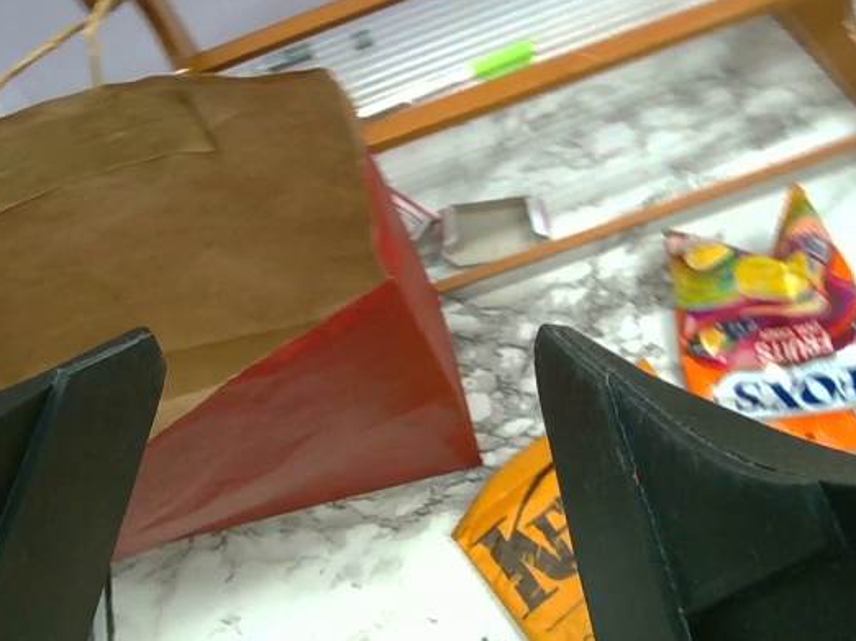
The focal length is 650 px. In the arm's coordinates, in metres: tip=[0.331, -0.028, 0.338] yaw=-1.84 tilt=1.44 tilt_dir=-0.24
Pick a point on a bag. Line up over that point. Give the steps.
Bag: pixel (214, 212)
Spot straight below the gripper: (481, 543)
Offset right in the picture ≈ -0.128 m
Offset up in the picture ≈ 0.168 m
Picture right, in the arm's axes = (cos(yaw), sin(yaw)) = (cos(-1.84), sin(-1.84)) = (-0.266, -0.964)
Picture up, in the arm's axes = (-sin(yaw), cos(yaw)) = (0.964, -0.266)
Move = offset right × picture right + offset up × picture up = -0.128 × (-0.266, -0.964) + 0.168 × (0.964, -0.266) = (0.196, 0.079) m
Target = tip + move = (0.331, -0.028) + (0.196, 0.079) = (0.527, 0.051) m
Length of the move = √(0.196² + 0.079²) = 0.211 m
Lined up before moving (within 0.02 m)? 0.211 ≥ 0.02, so no
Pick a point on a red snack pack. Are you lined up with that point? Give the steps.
Red snack pack: pixel (783, 343)
Spot straight below the gripper: (481, 543)
Offset right in the picture ≈ 0.199 m
Offset up in the picture ≈ 0.099 m
Picture right, in the arm's axes = (cos(yaw), sin(yaw)) = (cos(-1.84), sin(-1.84)) = (-0.266, -0.964)
Picture up, in the arm's axes = (-sin(yaw), cos(yaw)) = (0.964, -0.266)
Move = offset right × picture right + offset up × picture up = 0.199 × (-0.266, -0.964) + 0.099 × (0.964, -0.266) = (0.043, -0.218) m
Target = tip + move = (0.331, -0.028) + (0.043, -0.218) = (0.374, -0.246) m
Length of the move = √(0.043² + (-0.218)²) = 0.222 m
Lined up (within 0.02 m)? 0.222 ≥ 0.02, so no
